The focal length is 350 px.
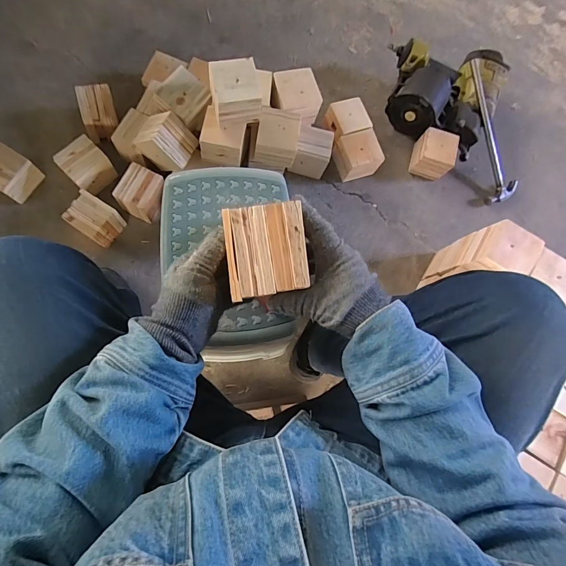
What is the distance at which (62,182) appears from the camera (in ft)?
2.921

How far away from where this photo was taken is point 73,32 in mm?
951

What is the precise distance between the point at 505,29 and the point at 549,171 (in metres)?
0.490

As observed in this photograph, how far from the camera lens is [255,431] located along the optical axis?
36.4 centimetres

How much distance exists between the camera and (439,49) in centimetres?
108.8

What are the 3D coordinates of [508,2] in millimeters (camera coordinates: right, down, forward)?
(708, -888, 1181)

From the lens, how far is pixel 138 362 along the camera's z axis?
310 millimetres

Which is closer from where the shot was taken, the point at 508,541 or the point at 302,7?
the point at 508,541

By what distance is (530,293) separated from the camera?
421mm

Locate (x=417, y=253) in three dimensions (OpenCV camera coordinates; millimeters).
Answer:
(350, -74, 944)

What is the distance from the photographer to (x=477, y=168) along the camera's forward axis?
1011mm

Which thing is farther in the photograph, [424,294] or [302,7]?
[302,7]

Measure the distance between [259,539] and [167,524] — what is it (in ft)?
0.189

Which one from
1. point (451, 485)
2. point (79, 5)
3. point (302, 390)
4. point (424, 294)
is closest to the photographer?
point (451, 485)

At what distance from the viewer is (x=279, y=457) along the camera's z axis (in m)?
0.241

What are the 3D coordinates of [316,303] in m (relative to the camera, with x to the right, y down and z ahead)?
(0.033, 0.022, 0.359)

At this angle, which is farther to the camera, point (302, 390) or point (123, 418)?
point (302, 390)

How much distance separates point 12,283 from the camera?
306 mm

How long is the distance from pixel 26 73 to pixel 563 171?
5.047ft

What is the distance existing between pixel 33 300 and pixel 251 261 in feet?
0.692

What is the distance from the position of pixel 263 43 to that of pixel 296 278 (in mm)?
974

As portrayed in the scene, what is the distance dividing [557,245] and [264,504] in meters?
1.167

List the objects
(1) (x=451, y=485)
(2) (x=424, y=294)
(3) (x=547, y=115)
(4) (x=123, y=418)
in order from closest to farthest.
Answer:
1. (4) (x=123, y=418)
2. (1) (x=451, y=485)
3. (2) (x=424, y=294)
4. (3) (x=547, y=115)
